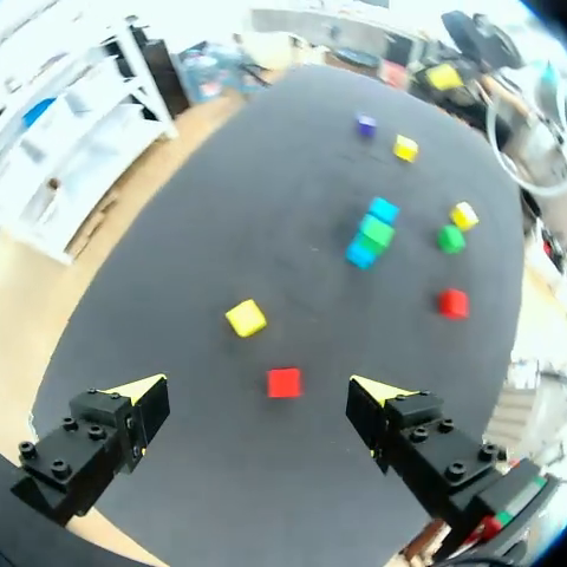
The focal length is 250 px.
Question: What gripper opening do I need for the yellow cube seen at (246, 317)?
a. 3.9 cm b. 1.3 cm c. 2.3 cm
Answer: a

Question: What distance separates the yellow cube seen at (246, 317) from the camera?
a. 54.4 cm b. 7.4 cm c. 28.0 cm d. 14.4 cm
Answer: c

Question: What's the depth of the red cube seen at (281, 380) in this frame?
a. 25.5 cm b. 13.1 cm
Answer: a

